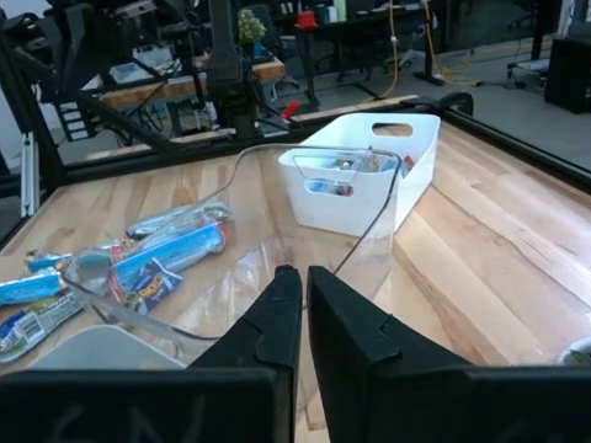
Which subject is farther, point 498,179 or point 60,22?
point 498,179

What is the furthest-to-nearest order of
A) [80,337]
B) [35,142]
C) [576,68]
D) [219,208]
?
1. [576,68]
2. [35,142]
3. [219,208]
4. [80,337]

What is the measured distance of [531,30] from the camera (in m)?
3.65

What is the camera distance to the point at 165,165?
74.6 cm

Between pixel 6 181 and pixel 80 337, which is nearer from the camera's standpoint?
pixel 80 337

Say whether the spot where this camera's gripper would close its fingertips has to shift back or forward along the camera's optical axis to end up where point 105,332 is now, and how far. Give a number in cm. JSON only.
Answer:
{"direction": "forward", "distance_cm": 12.9}

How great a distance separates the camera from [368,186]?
1.326ft

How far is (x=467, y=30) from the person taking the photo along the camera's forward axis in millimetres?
3675

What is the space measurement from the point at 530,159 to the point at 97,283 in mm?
559

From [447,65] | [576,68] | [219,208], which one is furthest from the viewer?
[447,65]

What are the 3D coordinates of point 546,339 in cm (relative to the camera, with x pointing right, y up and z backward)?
(17.9, -8.4, -29.3)

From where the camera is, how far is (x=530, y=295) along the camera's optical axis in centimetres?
33.3

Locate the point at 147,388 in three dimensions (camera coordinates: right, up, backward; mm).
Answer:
(-13, -14, -33)

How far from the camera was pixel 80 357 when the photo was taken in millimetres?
240

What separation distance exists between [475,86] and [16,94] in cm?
352.4

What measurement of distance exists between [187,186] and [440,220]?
15.47 inches

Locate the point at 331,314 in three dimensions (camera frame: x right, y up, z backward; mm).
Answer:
(7, -18, -79)

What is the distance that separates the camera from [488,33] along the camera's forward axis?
3.71 meters

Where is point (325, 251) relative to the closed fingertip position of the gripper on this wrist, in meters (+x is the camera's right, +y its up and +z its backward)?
(0.027, -0.013, -0.318)

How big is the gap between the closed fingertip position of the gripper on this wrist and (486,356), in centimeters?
23.2

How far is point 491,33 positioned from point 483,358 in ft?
13.84

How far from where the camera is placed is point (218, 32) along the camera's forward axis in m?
0.66

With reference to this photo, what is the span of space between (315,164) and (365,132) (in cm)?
14.1

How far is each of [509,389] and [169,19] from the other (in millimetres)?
426

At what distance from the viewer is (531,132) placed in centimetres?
245.3

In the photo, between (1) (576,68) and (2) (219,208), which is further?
(1) (576,68)

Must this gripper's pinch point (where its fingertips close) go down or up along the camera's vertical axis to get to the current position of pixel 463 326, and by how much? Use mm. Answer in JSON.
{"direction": "down", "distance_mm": 62}
